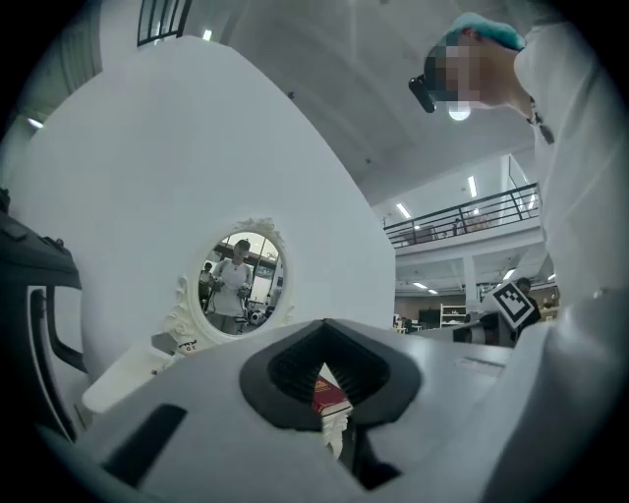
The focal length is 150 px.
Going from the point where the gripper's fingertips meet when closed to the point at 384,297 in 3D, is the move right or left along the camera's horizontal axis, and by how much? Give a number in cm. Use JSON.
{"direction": "right", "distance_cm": 71.9}

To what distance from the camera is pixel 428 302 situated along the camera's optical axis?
674.2cm

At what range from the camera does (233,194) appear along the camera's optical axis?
2.401ft

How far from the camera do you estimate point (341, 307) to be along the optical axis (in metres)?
1.096

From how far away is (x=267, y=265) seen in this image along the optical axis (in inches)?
32.97

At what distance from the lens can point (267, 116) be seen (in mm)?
945

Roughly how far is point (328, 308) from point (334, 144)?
498.4 cm

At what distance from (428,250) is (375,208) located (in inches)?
121.96

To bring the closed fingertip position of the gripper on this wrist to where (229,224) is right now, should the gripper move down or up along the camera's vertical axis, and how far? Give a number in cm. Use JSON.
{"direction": "up", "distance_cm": 18.9}

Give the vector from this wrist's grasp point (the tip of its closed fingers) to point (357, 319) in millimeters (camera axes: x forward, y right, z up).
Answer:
(1082, 320, -548)

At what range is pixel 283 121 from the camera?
3.434 feet

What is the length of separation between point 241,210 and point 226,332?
2.134 ft

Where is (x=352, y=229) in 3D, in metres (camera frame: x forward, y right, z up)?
(1.339, 0.305, 0.193)

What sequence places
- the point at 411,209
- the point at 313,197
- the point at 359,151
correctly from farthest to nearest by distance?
the point at 411,209 → the point at 359,151 → the point at 313,197

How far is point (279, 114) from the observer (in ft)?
3.379

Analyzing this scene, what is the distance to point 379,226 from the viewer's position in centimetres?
171.5

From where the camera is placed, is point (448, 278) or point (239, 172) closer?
point (239, 172)

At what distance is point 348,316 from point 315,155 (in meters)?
1.431

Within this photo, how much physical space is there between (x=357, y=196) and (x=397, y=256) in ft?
9.135

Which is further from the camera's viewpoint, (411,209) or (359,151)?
(411,209)

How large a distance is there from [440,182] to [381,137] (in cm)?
240.6

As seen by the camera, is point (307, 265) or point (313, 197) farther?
point (313, 197)

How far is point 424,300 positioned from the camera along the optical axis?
6.915m

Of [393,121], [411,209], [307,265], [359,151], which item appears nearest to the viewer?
[307,265]

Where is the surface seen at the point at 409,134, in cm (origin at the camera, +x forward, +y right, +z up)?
(326.5, 262.3, 339.7)

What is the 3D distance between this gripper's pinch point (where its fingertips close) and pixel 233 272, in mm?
771

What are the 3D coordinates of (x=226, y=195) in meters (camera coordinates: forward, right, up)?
(0.706, -0.506, 0.303)
